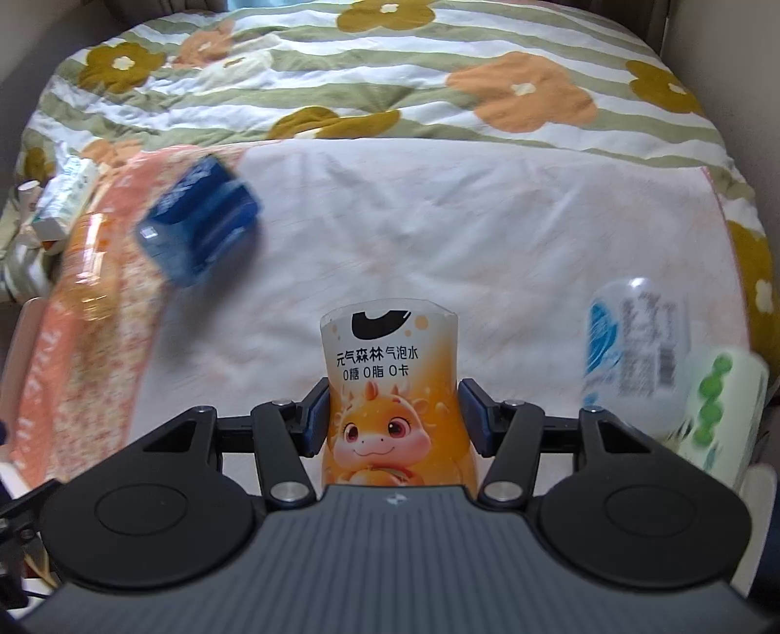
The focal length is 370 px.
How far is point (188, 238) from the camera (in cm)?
21.1
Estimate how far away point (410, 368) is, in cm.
10.8
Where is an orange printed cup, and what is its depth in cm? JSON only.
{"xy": [396, 430], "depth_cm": 10.2}
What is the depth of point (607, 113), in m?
0.52
